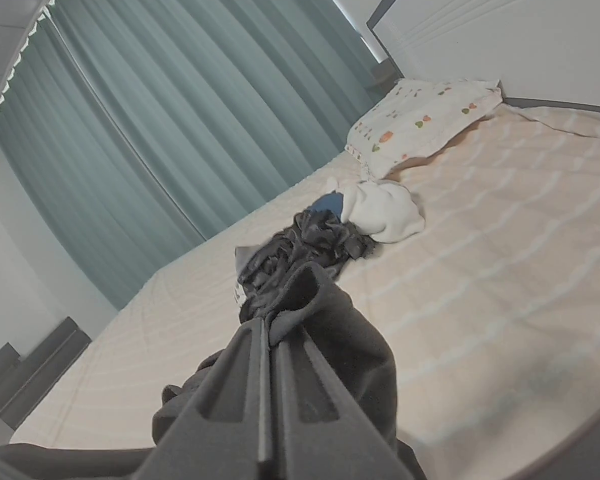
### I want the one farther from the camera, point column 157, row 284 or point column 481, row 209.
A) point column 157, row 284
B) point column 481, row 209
A) point column 157, row 284

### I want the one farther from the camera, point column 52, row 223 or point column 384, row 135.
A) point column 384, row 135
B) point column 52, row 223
B) point column 52, row 223

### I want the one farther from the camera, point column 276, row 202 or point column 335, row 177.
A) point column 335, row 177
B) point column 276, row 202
B) point column 276, row 202

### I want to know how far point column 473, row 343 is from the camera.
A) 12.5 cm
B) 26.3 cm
B) 26.3 cm

